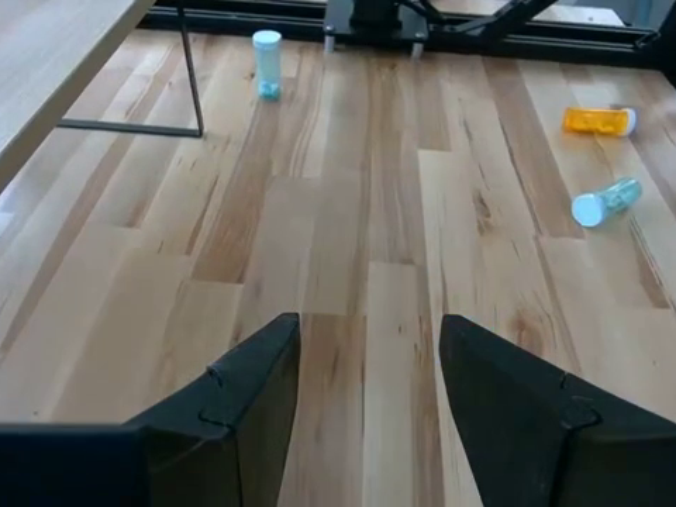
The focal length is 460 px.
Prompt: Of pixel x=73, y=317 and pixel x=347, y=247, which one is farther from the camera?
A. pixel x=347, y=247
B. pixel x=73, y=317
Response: A.

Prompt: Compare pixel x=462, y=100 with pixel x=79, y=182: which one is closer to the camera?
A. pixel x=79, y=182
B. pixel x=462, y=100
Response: A.

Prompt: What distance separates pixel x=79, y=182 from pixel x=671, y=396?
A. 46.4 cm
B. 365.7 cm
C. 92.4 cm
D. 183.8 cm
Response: A.

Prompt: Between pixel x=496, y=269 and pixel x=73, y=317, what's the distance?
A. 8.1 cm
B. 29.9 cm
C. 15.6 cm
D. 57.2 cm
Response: B.

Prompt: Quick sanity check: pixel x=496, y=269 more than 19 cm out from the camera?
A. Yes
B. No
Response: A.

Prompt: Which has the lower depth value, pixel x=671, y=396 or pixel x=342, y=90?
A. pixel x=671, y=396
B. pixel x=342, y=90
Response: A.

